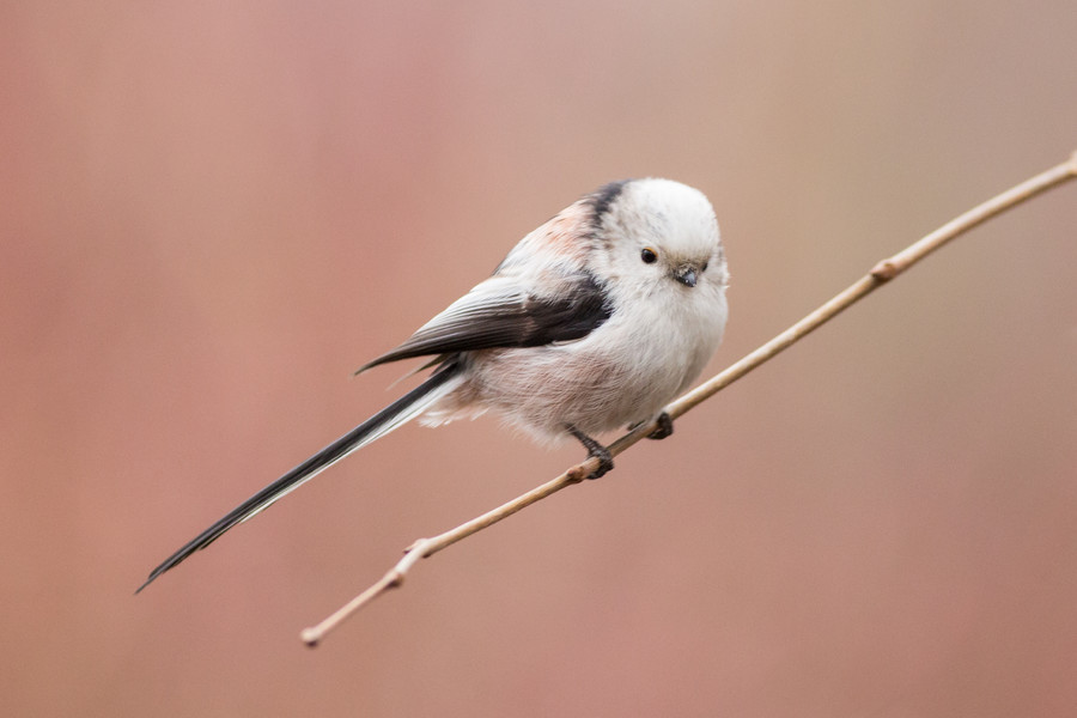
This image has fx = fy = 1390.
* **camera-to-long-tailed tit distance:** 28.5 centimeters
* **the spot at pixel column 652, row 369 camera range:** 27.1 centimeters
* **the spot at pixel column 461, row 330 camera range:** 27.8 centimeters
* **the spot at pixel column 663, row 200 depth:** 26.3 centimeters
